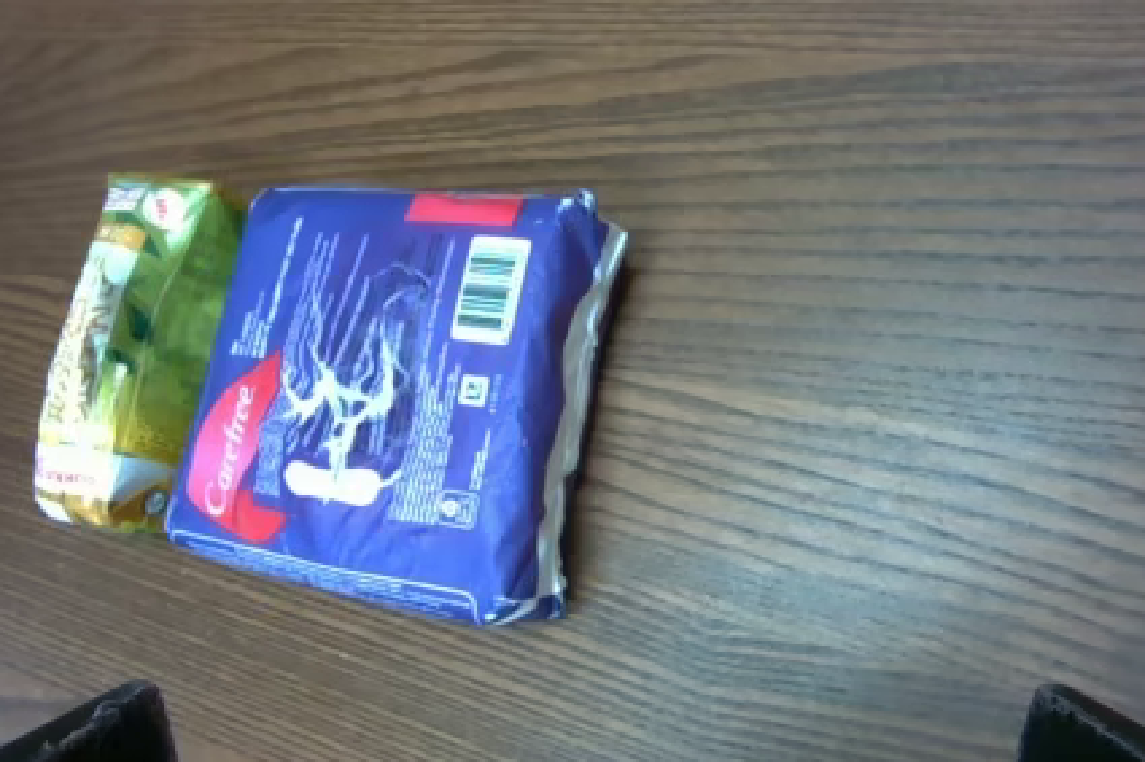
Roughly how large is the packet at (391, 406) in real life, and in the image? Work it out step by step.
Actual size ~ 12.5 cm
Edge pixels: (359, 597), (428, 194)
Apparent size = sqrt((428 - 359)**2 + (597 - 194)**2) = 409 px
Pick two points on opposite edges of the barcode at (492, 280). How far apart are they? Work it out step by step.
Actual size ~ 3.2 cm
Edge pixels: (479, 339), (502, 237)
Apparent size = sqrt((502 - 479)**2 + (339 - 237)**2) = 105 px
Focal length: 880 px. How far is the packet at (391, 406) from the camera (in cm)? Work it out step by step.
Distance = focal length * actual size / apparent size = 880 * 12.5 / 409 = 26.9 cm
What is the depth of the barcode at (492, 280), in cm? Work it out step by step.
Distance = focal length * actual size / apparent size = 880 * 3.2 / 105 = 26.8 cm
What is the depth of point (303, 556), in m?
0.26
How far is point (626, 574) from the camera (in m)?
0.28
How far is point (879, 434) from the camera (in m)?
0.27
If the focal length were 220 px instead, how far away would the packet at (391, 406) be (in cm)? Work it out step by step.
Distance = focal length * actual size / apparent size = 220 * 12.5 / 409 = 6.7 cm
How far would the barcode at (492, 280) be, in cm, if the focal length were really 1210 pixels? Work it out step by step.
Distance = focal length * actual size / apparent size = 1210 * 3.2 / 105 = 36.9 cm
